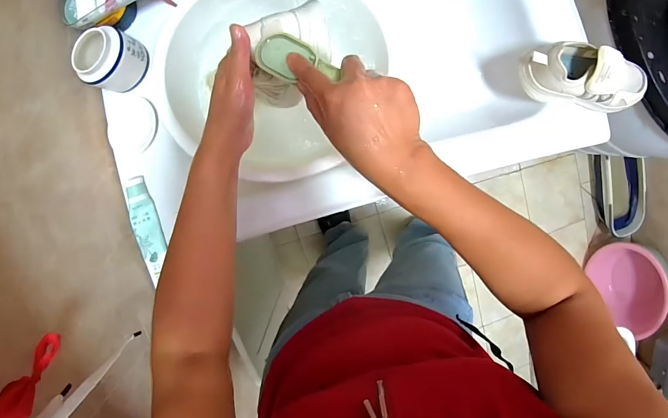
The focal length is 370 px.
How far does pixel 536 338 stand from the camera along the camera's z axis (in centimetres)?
30.2

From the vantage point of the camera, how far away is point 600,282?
1.316m

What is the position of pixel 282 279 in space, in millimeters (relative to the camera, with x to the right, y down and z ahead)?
(-171, 229, 1190)

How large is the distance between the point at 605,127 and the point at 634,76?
0.364ft

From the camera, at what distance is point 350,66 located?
1.050 feet

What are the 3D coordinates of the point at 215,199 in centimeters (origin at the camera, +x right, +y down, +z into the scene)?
(-11.6, -1.0, 34.7)

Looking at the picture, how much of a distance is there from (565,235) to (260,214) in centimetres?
137.6

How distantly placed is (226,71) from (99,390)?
0.381m

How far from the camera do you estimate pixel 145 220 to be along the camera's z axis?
511 millimetres

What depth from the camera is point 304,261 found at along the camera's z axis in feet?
4.173

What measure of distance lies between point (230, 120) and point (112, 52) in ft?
0.798

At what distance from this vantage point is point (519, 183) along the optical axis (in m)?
1.302

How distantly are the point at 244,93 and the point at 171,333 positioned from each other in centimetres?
23.8

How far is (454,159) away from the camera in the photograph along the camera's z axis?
53.7cm

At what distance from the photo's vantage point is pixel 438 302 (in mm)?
575

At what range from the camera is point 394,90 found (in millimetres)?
299

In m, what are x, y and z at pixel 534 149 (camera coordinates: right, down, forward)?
(0.316, -0.099, 0.515)
